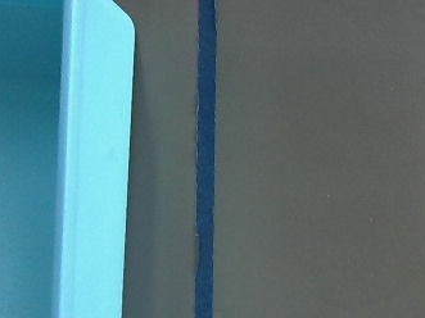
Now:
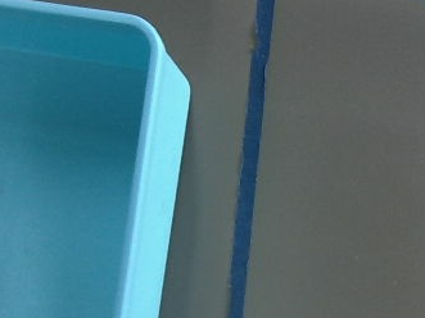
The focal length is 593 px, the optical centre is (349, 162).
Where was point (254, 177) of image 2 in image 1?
[213, 118]
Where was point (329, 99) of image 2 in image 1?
[286, 28]
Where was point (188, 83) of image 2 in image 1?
[131, 22]
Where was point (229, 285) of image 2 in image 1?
[196, 234]
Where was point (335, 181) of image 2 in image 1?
[300, 116]
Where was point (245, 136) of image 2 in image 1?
[199, 75]
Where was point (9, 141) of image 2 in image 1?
out of view
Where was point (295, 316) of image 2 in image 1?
[269, 261]
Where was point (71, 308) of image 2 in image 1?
[31, 269]
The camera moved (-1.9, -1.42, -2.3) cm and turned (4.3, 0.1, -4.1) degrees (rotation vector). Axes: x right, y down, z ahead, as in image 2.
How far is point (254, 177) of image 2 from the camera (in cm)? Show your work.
In image 1: (213, 118)
Lens distortion: small
With the camera's turn undone = (213, 118) rotated by (-4.3, -0.1, 4.1) degrees = (214, 153)
Disparity in x = 214 − 254 = -40 px
Pixels from centre = 214 − 349 = -135 px
Depth = (focal length × move right − pixels from centre × move ahead) / disparity = (593 × (-1.9) − (-135) × (-2.3)) / (-40) = (-1126.7 − 310.5) / (-40) = -1437.2 / (-40) = 35.9 cm
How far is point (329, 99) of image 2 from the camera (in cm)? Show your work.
In image 1: (286, 28)
Lens distortion: small
With the camera's turn undone = (286, 28) rotated by (-4.3, -0.1, 4.1) degrees = (294, 70)
Disparity in x = 294 − 329 = -35 px
Pixels from centre = 294 − 349 = -55 px
Depth = (focal length × move right − pixels from centre × move ahead) / disparity = (593 × (-1.9) − (-55) × (-2.3)) / (-35) = (-1126.7 − 126.5) / (-35) = -1253.2 / (-35) = 35.8 cm
